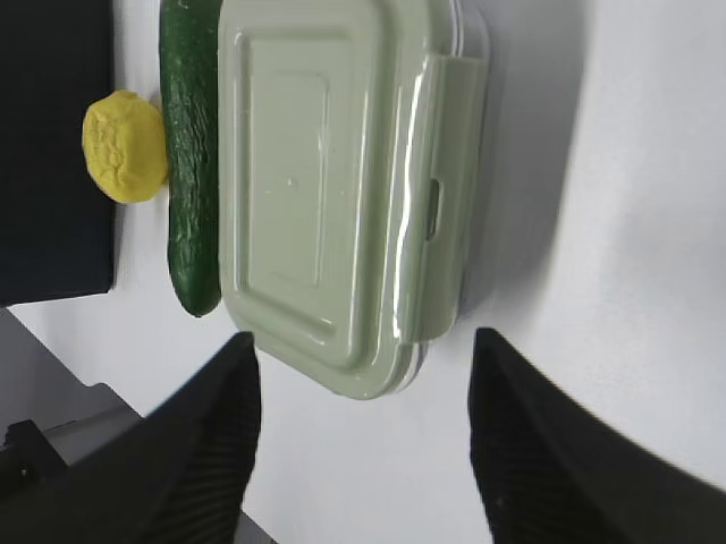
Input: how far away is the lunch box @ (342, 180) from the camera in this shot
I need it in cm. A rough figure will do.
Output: 17 centimeters, roughly.
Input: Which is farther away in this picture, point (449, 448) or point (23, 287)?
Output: It's point (23, 287).
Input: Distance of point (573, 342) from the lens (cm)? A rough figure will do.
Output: Its depth is about 19 centimeters.
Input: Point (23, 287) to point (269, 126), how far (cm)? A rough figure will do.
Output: It comes to 30 centimeters.
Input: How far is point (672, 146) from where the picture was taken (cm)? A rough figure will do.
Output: Approximately 16 centimeters.
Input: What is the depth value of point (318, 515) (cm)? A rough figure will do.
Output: Around 31 centimeters.
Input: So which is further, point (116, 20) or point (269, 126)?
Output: Point (116, 20).
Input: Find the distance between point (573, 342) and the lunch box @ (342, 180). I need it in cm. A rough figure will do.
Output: My estimate is 10 centimeters.
